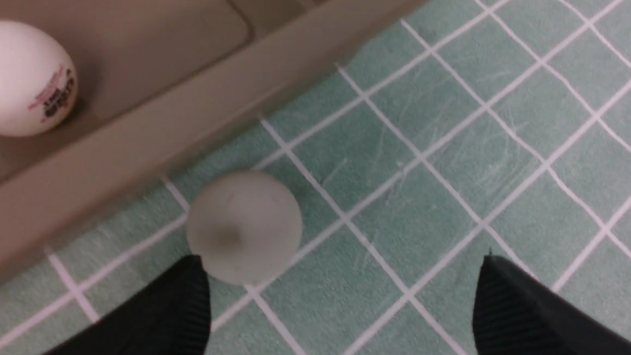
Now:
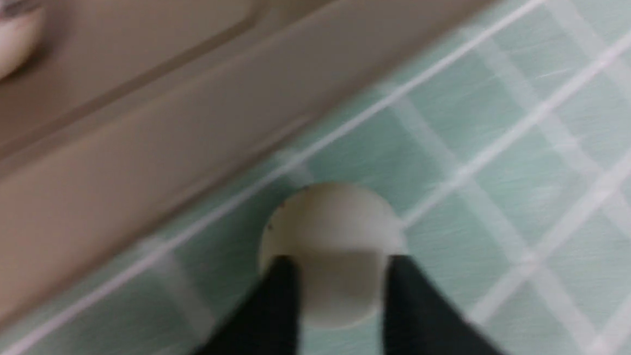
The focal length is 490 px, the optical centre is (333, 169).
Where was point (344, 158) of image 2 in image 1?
[324, 147]
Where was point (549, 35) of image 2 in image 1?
[492, 44]
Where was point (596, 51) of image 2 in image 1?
[533, 56]
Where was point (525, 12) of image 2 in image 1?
[472, 27]
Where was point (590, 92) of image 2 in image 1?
[527, 88]
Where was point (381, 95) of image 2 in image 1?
[352, 98]
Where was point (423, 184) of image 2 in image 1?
[388, 165]
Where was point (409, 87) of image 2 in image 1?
[375, 91]
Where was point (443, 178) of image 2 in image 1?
[404, 160]
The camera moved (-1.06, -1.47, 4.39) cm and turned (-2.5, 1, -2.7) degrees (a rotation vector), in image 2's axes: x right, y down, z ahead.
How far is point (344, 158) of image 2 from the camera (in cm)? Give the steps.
Same point in image 1: (324, 147)
Lens distortion: small
With the camera's turn undone = (324, 147) rotated by (2.5, -1, 2.7) degrees = (317, 125)
Shift in y = 125 - 158 = -33 px
Pixels from centre = 125 - 169 = -44 px
Depth = (focal length * move down - pixels from centre * move ahead) / shift = (490 * (-1.47) - (-44) * 4.39) / (-33) = (-720.3 - (-193.16)) / (-33) = -527.14 / (-33) = 16.0 cm
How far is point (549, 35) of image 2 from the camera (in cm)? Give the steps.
Same point in image 1: (492, 44)
Lens distortion: small
With the camera's turn undone = (492, 44) rotated by (2.5, -1, 2.7) degrees = (491, 29)
Shift in x = 491 - 549 = -58 px
Pixels from centre = 491 - 333 = 158 px
Depth = (focal length * move right - pixels from centre * move ahead) / shift = (490 * (-1.06) - 158 * 4.39) / (-58) = (-519.4 - 693.62) / (-58) = -1213.02 / (-58) = 20.9 cm
